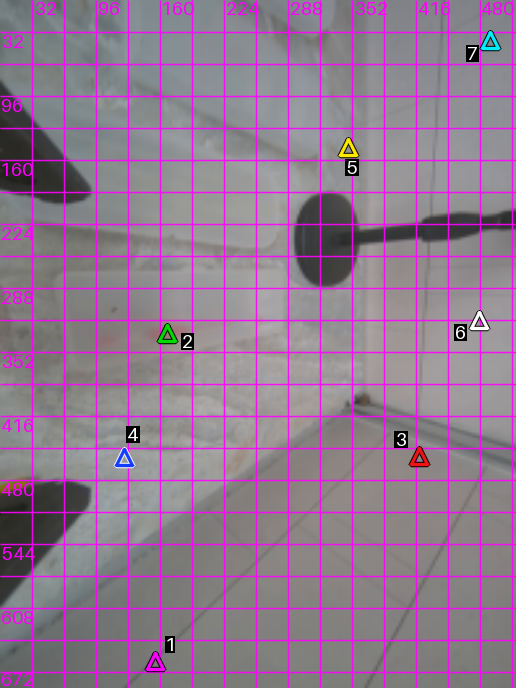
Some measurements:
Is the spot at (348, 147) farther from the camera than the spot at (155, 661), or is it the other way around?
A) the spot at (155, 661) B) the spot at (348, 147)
B) the spot at (348, 147)
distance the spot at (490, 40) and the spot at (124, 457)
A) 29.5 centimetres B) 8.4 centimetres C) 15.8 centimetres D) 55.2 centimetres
D) 55.2 centimetres
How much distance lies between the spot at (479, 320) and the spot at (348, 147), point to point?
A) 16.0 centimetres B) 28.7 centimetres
B) 28.7 centimetres
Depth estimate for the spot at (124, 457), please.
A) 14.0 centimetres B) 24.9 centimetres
B) 24.9 centimetres
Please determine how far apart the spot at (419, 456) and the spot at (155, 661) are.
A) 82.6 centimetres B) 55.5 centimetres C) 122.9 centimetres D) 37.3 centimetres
D) 37.3 centimetres
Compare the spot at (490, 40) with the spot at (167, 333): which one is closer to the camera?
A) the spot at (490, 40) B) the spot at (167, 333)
B) the spot at (167, 333)
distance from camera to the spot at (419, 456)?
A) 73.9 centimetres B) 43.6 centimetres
B) 43.6 centimetres
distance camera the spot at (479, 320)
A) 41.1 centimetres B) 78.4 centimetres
A) 41.1 centimetres
